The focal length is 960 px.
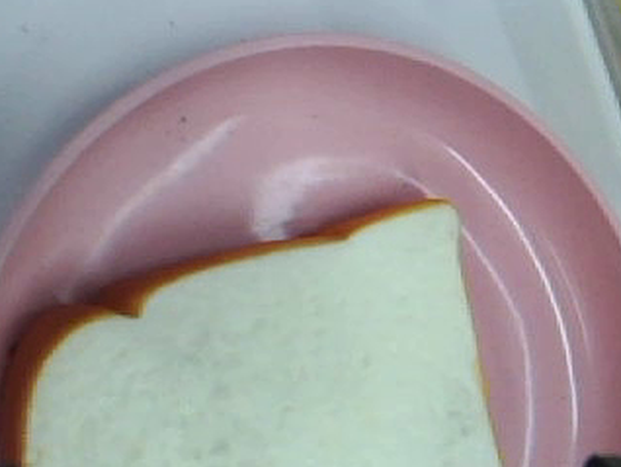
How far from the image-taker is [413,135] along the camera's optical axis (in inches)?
10.92

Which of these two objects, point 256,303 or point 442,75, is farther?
point 442,75

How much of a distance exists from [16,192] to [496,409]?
0.157 metres

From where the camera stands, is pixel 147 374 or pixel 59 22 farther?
pixel 59 22

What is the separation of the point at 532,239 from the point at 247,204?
3.61 inches

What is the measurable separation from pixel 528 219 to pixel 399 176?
1.70 inches

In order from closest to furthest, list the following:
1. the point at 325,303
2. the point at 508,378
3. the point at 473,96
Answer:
the point at 325,303 → the point at 473,96 → the point at 508,378

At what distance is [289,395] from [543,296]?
100 millimetres

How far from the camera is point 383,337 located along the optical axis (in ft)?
0.836

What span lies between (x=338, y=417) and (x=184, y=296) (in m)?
0.052

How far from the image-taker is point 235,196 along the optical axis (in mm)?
259

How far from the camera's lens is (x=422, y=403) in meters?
0.260

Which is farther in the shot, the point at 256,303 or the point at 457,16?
the point at 457,16

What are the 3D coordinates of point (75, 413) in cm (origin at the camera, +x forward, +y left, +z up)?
(21.7, 5.3, -4.1)

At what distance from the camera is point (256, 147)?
0.856ft

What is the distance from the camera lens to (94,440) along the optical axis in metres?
0.218

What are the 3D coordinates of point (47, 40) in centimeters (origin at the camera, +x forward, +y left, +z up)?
(24.5, 6.6, 4.8)

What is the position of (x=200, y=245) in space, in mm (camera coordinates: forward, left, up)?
(254, 29, -3)

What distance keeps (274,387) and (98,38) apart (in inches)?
3.95

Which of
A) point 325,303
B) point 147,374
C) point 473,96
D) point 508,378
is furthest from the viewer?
point 508,378

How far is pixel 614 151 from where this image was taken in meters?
0.335

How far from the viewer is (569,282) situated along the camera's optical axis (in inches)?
11.75

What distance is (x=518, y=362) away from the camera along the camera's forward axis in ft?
0.984
